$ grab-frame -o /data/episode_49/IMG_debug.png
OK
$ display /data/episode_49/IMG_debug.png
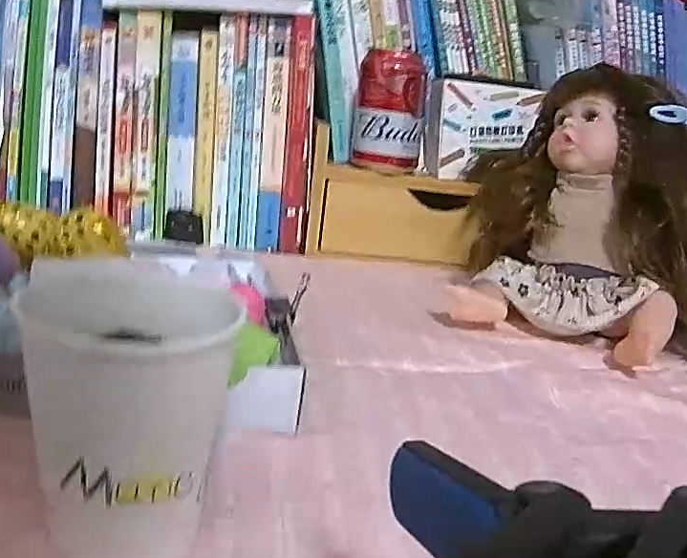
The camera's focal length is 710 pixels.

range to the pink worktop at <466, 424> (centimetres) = 36.8
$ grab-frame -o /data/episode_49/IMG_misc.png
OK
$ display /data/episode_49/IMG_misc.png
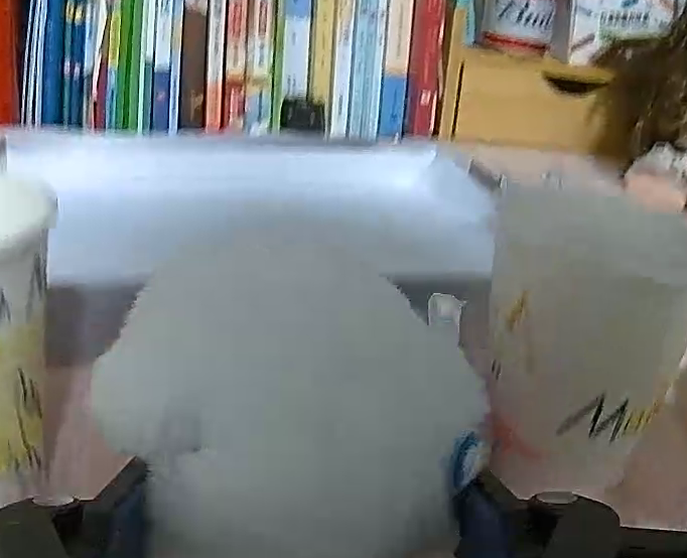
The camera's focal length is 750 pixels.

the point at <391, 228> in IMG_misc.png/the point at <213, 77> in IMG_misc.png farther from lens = point at <213, 77> in IMG_misc.png
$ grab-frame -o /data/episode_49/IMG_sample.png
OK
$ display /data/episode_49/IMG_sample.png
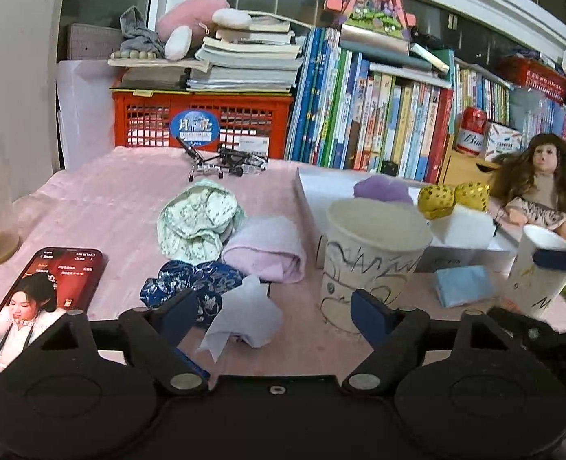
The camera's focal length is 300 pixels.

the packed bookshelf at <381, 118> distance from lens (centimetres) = 61.3
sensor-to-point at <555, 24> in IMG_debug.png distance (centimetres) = 66.7
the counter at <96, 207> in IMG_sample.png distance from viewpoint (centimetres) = 33.9
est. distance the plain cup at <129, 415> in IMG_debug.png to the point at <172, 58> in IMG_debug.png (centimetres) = 53.5
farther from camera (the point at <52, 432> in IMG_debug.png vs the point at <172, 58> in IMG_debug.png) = point at <172, 58> in IMG_debug.png
